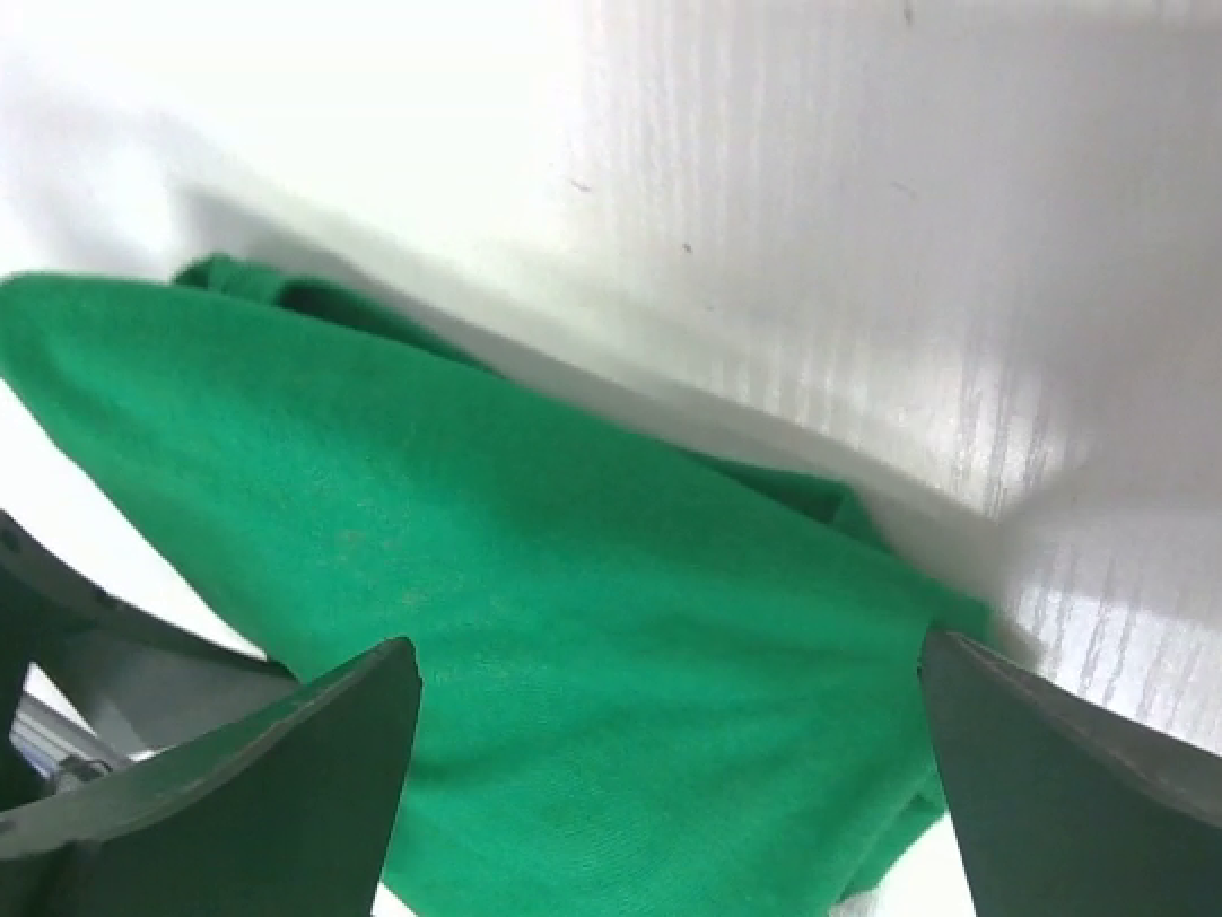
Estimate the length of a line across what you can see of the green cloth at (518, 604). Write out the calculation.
Real span ≈ 21.7 cm
Endpoints: (143, 283), (853, 891)
Span in pixels = sqrt((853 - 143)^2 + (891 - 283)^2) = 935 px
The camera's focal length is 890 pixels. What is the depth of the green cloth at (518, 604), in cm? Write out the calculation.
Depth = focal length * real span / span in pixels = 890 * 21.7 / 935 = 20.7 cm
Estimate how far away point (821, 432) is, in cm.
17.7
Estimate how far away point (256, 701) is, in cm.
31.3
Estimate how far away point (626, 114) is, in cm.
16.5
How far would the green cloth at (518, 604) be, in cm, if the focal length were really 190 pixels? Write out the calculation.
Depth = focal length * real span / span in pixels = 190 * 21.7 / 935 = 4.4 cm
